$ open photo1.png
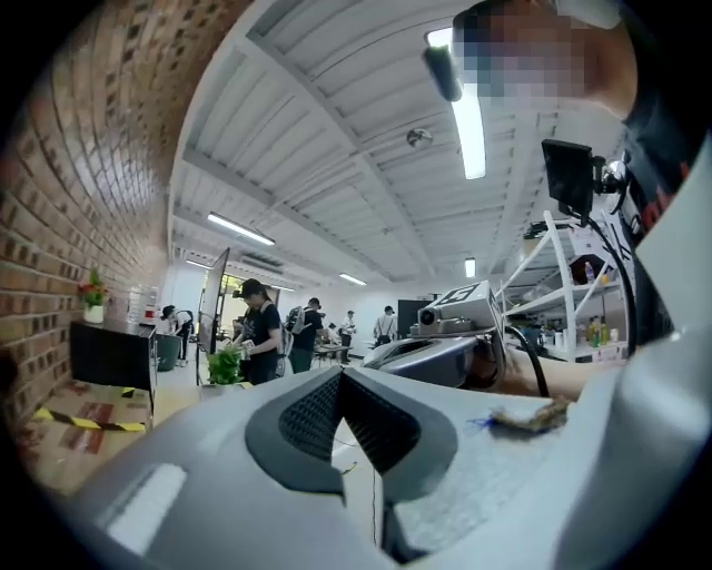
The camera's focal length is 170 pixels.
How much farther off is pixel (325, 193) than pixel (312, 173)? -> 0.32 m
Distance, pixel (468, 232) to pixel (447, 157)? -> 1.75 m
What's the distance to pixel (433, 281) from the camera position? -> 4.41 m
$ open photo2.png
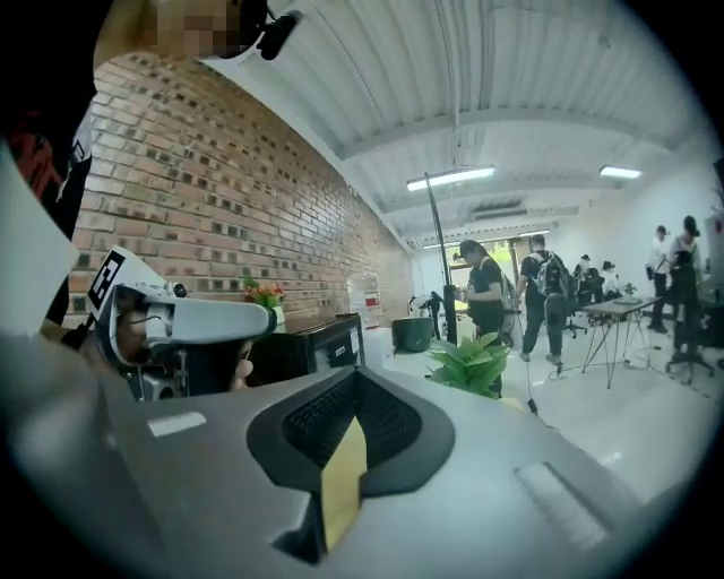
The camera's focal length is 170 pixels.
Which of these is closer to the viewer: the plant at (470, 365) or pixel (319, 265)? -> The plant at (470, 365)
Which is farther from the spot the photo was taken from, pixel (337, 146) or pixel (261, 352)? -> Pixel (337, 146)
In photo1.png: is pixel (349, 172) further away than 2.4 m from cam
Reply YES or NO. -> NO
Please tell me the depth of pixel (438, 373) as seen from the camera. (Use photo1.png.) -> 0.12 m
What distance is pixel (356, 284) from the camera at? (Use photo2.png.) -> 1.26 m
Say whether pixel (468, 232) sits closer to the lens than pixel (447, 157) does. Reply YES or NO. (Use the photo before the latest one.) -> NO
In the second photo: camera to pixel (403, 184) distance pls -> 2.68 m
